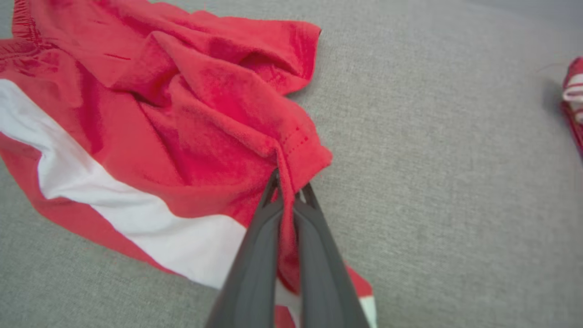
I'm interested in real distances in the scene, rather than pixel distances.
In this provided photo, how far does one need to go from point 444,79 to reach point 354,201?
0.424 feet

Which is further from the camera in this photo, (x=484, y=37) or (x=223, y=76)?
(x=484, y=37)

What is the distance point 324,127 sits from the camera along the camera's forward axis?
6.04 inches

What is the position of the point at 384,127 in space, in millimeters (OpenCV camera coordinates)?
(65, -23, 153)

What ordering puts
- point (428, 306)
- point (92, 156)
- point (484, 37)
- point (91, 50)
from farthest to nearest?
point (484, 37) > point (91, 50) > point (92, 156) > point (428, 306)

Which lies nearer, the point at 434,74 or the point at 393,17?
the point at 434,74

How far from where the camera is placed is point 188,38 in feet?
0.497

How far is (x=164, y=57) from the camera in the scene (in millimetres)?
146

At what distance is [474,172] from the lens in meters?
0.139

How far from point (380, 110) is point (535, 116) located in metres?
0.120

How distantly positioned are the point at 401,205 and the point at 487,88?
0.423 ft

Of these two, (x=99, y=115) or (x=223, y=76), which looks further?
(x=99, y=115)

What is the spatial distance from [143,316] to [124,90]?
145 millimetres

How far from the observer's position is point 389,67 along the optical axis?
0.179 m

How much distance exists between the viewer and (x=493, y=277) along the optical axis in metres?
0.115

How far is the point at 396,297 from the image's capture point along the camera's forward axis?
4.47 inches

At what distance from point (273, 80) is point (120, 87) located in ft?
0.350

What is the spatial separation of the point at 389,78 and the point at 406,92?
18 millimetres

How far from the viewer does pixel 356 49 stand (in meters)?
0.189

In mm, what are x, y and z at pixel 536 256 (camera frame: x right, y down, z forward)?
(140, 55, 118)

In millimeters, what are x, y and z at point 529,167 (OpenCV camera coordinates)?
(158, 5, 140)

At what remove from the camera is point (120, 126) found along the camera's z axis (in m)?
0.144

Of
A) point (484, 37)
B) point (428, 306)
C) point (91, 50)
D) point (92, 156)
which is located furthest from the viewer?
point (484, 37)
